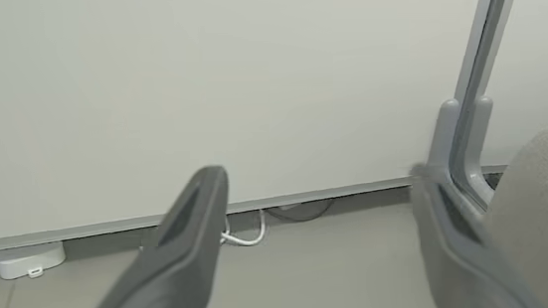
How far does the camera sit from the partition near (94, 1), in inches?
~24.5 in
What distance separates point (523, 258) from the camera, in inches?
~23.6 in
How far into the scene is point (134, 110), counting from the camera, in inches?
~27.9 in
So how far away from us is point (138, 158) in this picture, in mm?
~751 mm
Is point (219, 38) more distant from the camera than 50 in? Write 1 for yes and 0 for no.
0
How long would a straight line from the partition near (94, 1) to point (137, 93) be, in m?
~0.134 m
